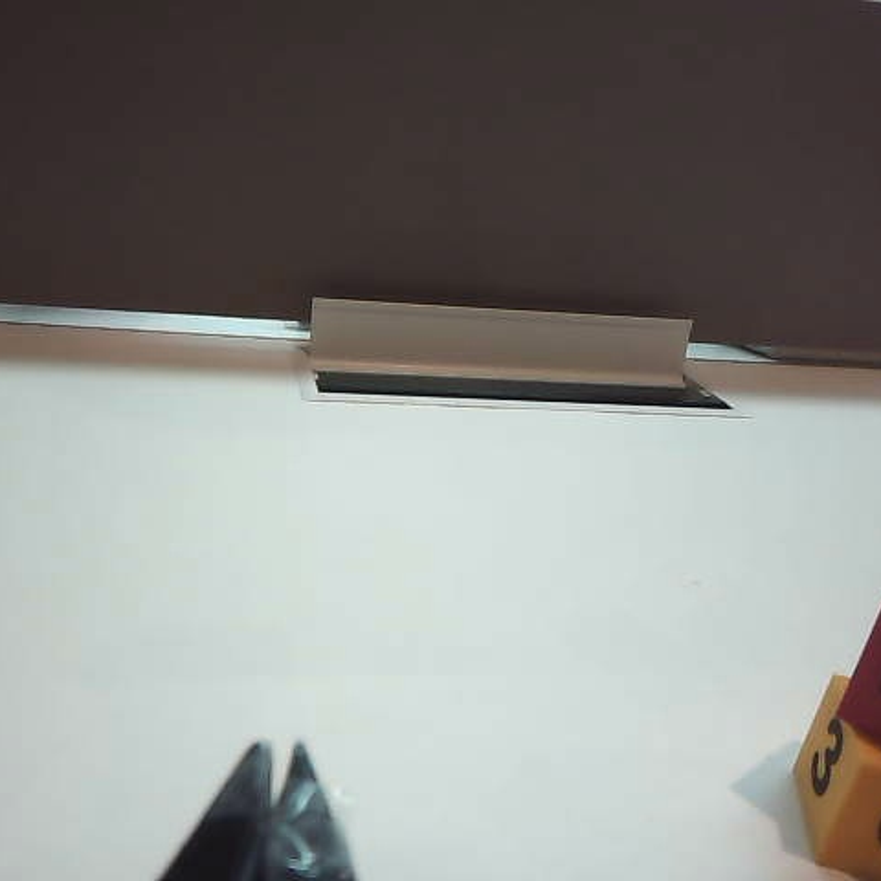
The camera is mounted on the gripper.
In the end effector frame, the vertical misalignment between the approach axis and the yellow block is 17.2 centimeters down.
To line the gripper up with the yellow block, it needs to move 18.5 centimeters right.
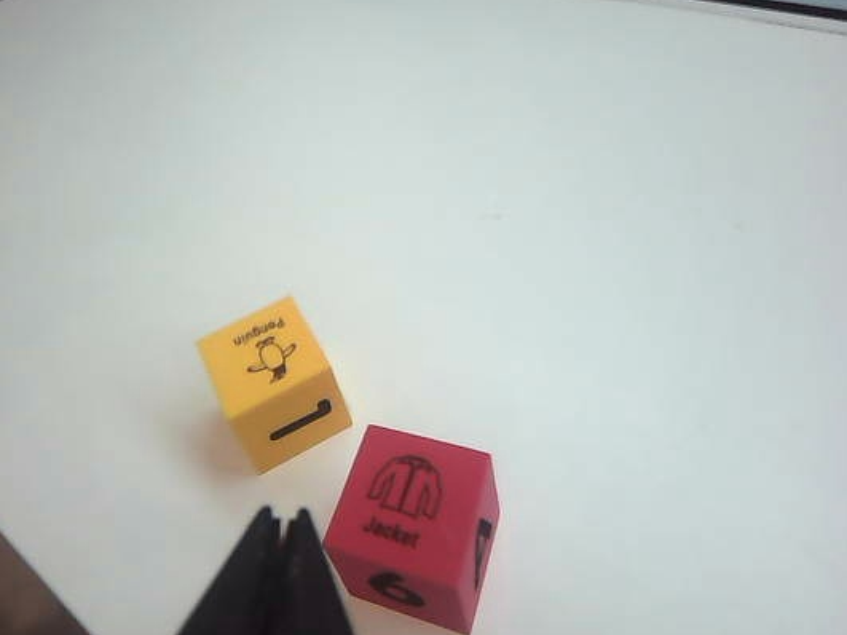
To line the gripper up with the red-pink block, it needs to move 2.8 centimeters right.
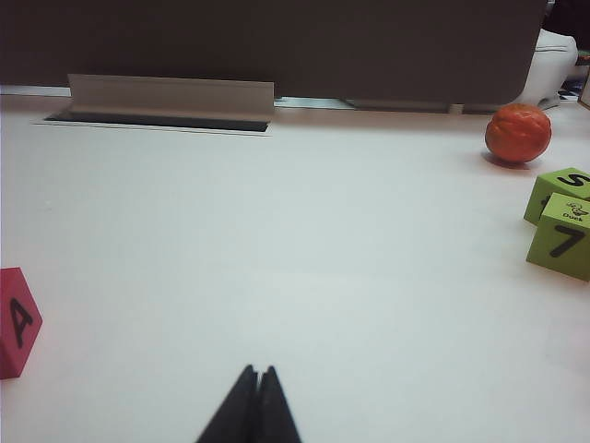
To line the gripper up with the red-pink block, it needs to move 17.6 centimeters left.
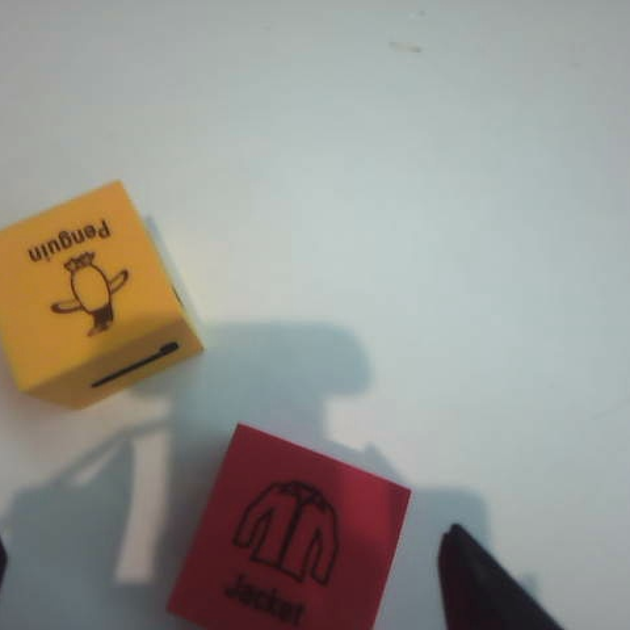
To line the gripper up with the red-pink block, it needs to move 1.2 centimeters right.
